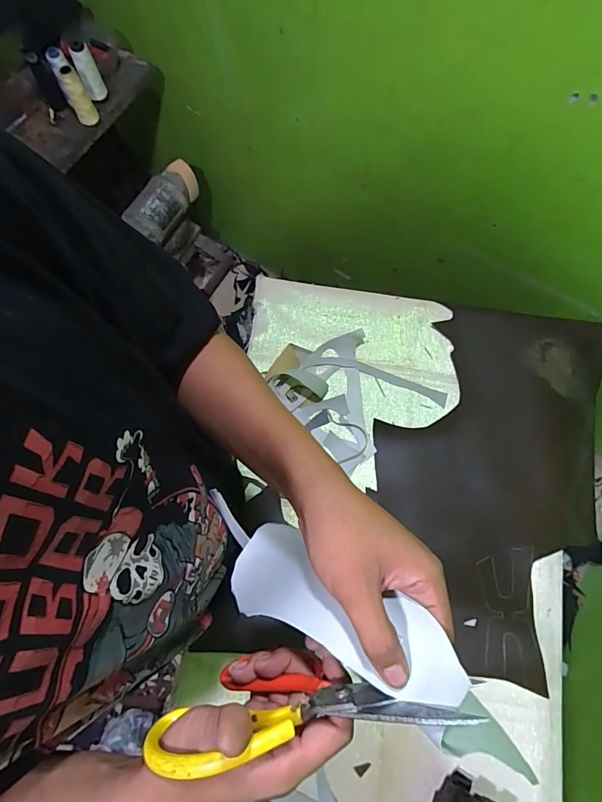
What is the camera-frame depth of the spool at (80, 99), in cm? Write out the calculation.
Opposite edges: (60, 66), (93, 126)
Actual size across the view ≈ 15.8 cm
Size in pixels = √((93 - 60)² + (126 - 66)²) = 68 px
Focal length ≈ 420 px
Distance = focal length · actual size / size in pixels = 420 · 15.8 / 68 = 97.6 cm
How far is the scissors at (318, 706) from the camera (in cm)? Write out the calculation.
Opposite edges: (161, 778), (481, 715)
Actual size across the view ≈ 20.7 cm
Size in pixels = √((481 - 161)² + (778 - 715)²) = 326 px
Distance = focal length · actual size / size in pixels = 420 · 20.7 / 326 = 26.7 cm
